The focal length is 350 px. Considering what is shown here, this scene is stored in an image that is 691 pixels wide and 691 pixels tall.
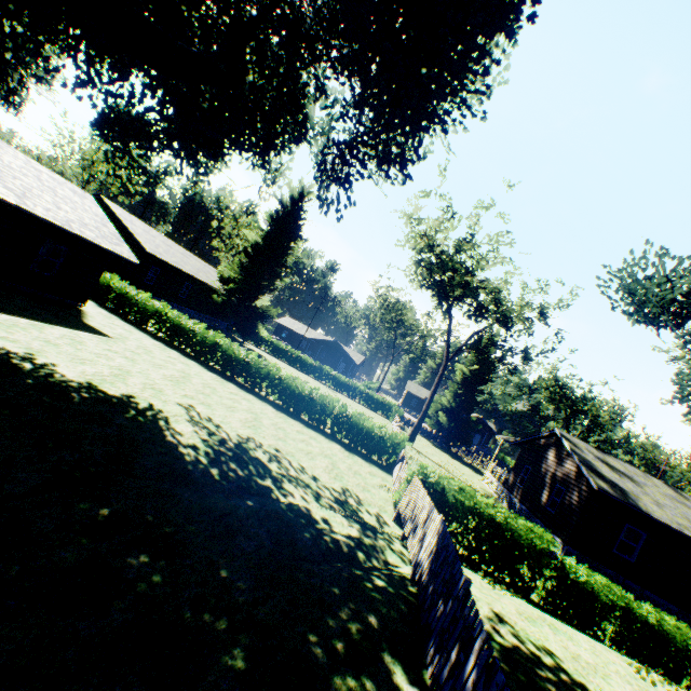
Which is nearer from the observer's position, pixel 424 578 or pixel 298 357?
pixel 424 578

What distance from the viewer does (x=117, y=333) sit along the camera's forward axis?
17594mm

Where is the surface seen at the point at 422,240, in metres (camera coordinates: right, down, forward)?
(7.13, -9.73, 31.92)

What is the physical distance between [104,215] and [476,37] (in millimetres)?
21010

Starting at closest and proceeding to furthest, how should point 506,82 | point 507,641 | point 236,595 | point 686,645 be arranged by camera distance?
1. point 236,595
2. point 507,641
3. point 686,645
4. point 506,82

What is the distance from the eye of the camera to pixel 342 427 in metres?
19.8

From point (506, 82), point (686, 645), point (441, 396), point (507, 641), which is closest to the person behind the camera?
point (507, 641)

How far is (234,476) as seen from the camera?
948 centimetres

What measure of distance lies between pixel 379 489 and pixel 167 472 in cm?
932

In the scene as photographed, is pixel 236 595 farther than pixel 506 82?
No

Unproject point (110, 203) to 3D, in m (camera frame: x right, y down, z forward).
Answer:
(-19.71, -11.92, 29.00)

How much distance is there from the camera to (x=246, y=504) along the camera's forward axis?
302 inches

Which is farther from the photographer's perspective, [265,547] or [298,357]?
[298,357]

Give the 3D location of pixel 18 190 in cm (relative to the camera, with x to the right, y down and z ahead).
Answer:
(-1391, -660, 1471)

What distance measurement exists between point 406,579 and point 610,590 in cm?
856

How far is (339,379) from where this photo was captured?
4541 centimetres

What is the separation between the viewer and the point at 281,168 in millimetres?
20500

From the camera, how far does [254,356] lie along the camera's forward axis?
2152 cm

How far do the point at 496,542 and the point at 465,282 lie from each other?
2250 centimetres

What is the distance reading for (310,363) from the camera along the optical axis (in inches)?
1817

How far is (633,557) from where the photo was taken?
17422mm

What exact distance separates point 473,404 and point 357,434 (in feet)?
95.6

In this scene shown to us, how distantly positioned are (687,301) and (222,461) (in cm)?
1888
